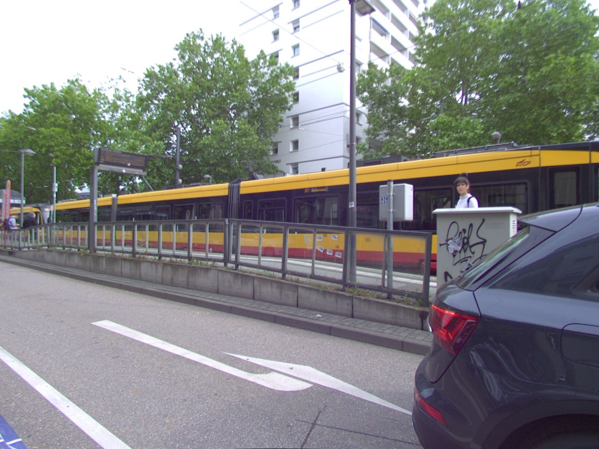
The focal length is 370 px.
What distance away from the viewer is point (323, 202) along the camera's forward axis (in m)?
15.9

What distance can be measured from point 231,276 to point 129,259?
3.85 metres

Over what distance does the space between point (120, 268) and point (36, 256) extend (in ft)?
22.6

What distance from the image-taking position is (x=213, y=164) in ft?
124

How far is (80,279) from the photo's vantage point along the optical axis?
393 inches

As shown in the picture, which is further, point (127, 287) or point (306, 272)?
point (127, 287)

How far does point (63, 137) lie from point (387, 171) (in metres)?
39.0

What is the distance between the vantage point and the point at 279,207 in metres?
17.0

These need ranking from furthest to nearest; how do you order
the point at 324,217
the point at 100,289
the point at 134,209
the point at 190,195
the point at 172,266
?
the point at 134,209, the point at 190,195, the point at 324,217, the point at 100,289, the point at 172,266

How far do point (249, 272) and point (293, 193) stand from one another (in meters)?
7.17

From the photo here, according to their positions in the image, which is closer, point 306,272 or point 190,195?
point 306,272

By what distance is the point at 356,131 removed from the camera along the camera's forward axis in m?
5.71

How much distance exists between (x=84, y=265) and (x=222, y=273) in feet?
21.3

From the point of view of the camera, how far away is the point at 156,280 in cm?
850

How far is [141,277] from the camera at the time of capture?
8.98m

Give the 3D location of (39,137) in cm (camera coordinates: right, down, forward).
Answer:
(-2871, -938, 3969)

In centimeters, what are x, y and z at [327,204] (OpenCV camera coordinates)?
(113, -82, 1550)

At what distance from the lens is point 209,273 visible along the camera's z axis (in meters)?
7.34

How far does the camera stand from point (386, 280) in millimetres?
6259

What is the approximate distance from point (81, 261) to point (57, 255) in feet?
7.13

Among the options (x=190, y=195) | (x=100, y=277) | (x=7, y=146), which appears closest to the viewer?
(x=100, y=277)

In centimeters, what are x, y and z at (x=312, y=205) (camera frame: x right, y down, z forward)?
(53, -79, 1619)

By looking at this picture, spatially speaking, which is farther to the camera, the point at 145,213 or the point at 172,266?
the point at 145,213
